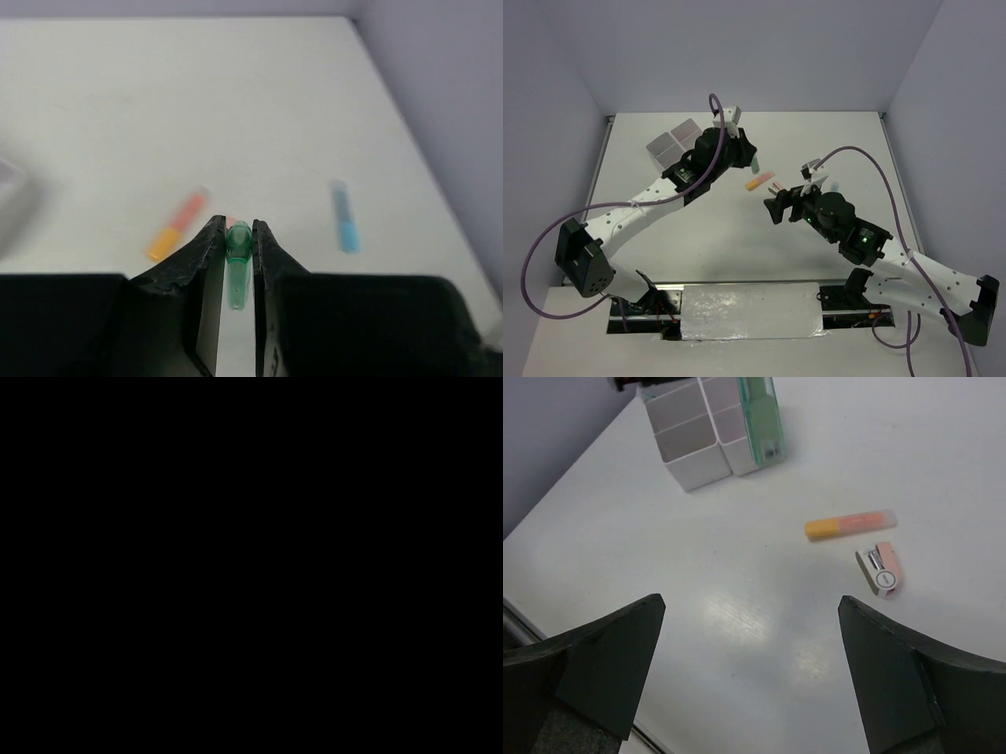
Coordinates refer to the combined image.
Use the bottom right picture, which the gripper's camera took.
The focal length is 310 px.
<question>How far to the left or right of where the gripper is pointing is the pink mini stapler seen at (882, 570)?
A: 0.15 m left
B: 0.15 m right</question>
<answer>B</answer>
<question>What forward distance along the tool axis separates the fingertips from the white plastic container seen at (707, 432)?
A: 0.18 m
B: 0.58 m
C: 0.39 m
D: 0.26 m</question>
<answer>C</answer>
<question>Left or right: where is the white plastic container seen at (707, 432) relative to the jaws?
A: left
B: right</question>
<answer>A</answer>
